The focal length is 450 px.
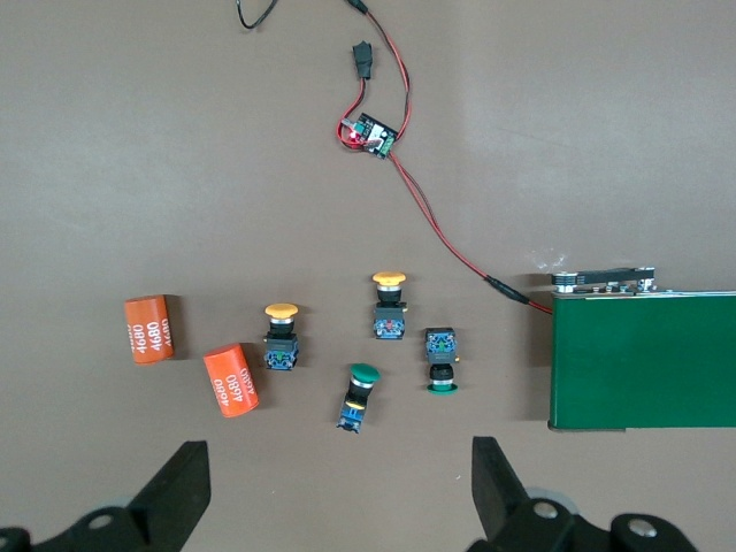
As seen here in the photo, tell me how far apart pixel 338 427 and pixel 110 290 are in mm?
340

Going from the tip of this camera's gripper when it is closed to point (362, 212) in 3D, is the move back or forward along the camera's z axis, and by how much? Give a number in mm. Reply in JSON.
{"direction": "forward", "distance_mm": 376}

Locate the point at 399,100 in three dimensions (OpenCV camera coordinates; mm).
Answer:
(33, -210, 517)

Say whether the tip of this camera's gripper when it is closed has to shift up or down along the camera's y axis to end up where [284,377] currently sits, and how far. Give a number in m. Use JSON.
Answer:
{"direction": "down", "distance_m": 0.063}

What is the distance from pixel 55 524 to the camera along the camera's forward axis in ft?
2.040

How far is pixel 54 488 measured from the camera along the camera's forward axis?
0.614 metres

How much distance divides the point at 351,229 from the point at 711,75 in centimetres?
44.2

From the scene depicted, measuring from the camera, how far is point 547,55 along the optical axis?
0.502 metres

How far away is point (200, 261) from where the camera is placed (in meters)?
0.559

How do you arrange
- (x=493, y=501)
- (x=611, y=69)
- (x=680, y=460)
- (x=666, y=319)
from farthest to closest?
1. (x=680, y=460)
2. (x=611, y=69)
3. (x=666, y=319)
4. (x=493, y=501)

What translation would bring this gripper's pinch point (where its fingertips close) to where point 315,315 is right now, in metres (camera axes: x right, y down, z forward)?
(-0.060, -0.019, 0.399)

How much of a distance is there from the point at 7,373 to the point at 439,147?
637mm

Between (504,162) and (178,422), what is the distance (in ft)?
1.751

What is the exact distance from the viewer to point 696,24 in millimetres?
490

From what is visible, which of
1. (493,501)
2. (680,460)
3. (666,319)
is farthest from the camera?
(680,460)

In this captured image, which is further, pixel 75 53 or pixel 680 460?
pixel 680 460

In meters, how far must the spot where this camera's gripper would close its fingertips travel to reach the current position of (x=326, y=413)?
0.435

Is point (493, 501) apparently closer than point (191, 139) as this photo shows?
Yes

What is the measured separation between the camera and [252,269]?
0.558 metres

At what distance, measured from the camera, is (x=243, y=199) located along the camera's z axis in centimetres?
54.4

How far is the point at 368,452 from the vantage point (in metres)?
0.587

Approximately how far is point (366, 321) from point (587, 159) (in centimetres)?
32.5

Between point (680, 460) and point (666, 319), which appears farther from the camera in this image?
point (680, 460)

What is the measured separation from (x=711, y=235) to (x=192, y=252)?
628 mm

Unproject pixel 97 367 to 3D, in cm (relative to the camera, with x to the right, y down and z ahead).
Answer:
(-36.4, 11.5, 58.7)

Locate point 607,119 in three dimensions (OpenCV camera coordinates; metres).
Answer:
(0.272, -0.187, 0.509)

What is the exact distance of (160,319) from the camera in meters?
0.545
